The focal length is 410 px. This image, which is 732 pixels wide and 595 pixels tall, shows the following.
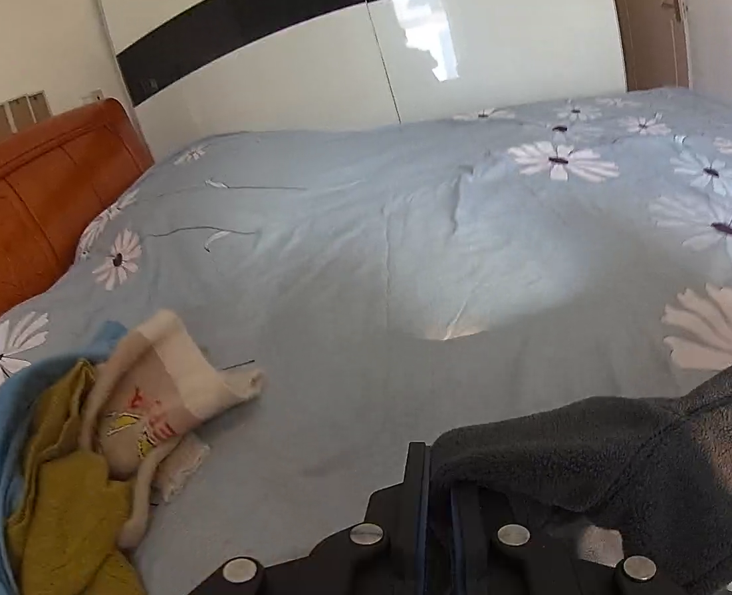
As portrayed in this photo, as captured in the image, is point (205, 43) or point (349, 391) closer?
point (349, 391)

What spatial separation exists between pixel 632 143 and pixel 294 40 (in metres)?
1.25

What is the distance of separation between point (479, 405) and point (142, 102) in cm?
181.7

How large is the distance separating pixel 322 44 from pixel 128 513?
1567mm

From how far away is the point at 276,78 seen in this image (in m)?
1.42

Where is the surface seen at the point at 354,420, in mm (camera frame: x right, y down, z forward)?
(-12, 108, 351)

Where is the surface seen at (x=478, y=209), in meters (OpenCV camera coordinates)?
(0.170, -0.139, 0.608)

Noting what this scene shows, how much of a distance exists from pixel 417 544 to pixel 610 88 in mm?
1905

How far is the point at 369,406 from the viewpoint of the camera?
14.16 inches

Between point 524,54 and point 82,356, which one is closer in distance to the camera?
point 82,356

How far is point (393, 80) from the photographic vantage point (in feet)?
4.69

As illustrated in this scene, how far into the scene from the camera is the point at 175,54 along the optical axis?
1337 mm

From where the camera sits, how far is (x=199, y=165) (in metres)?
1.04

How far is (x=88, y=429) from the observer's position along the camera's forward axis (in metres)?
0.37

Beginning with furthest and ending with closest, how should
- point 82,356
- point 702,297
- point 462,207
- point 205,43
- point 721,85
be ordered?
point 721,85 → point 205,43 → point 462,207 → point 82,356 → point 702,297

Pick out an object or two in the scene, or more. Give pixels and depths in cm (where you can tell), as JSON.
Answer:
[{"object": "grey fleece jacket", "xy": [725, 470]}, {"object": "light blue daisy-print cover", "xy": [425, 251], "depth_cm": 55.1}]

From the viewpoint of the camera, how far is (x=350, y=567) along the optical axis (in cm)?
6.5

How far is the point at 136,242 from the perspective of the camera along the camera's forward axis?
0.77 m
